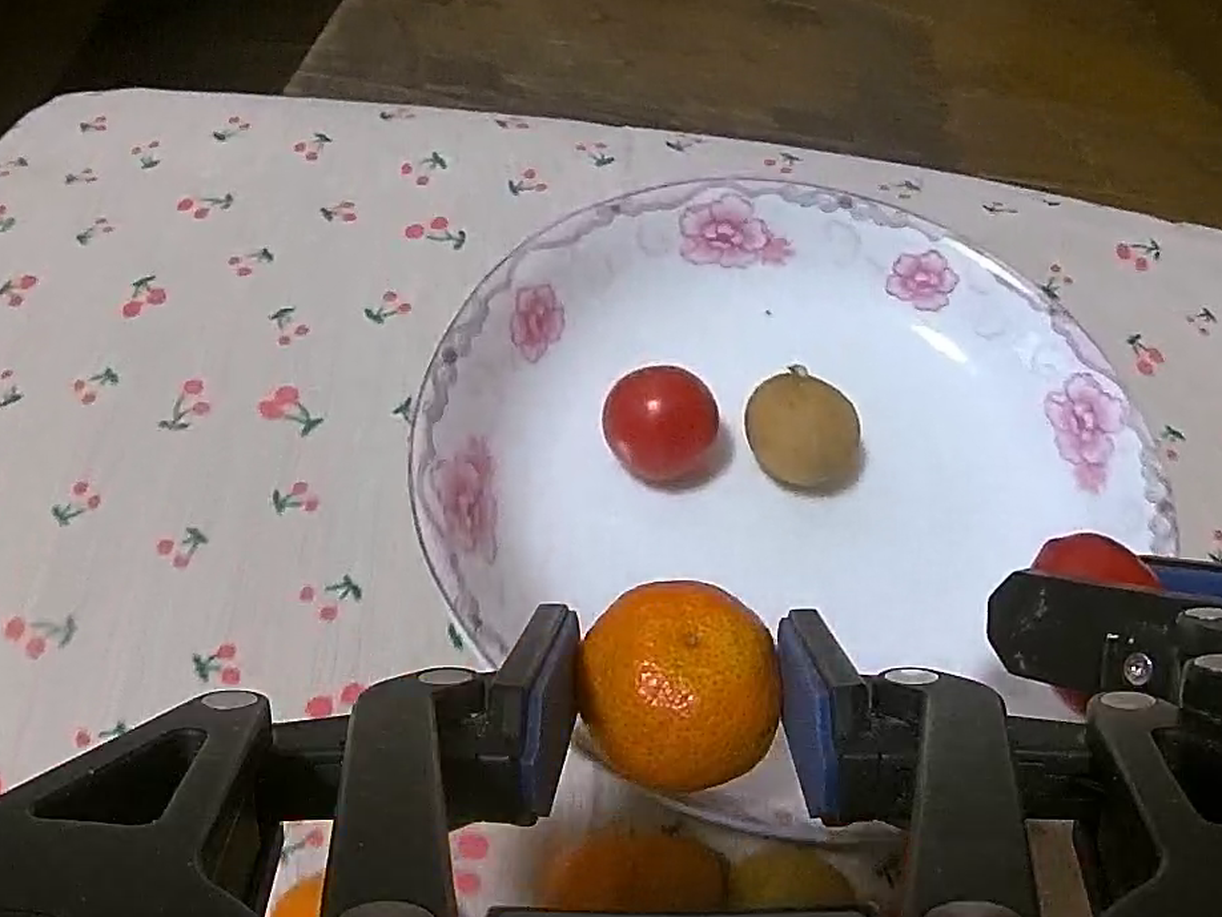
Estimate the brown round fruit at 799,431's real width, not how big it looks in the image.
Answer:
Somewhere near 0.028m.
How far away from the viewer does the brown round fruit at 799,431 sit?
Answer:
The brown round fruit at 799,431 sits about 0.244m away.
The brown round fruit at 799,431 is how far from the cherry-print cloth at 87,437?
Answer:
Somewhere around 0.192m.
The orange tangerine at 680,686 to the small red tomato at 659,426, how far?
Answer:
Approximately 0.104m.
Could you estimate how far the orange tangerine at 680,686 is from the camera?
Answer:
The orange tangerine at 680,686 sits about 0.139m away.
